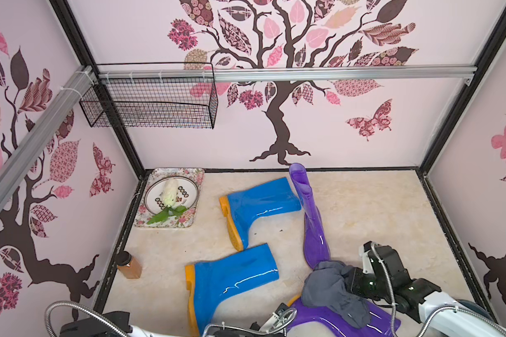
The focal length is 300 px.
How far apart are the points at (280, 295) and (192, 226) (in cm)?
39.3
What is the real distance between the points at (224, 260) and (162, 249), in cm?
22.1
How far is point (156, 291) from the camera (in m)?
0.909
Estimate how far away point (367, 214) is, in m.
1.092
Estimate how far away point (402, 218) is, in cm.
108.1
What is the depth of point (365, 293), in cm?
74.9
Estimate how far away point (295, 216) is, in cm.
108.2
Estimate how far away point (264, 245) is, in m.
0.983
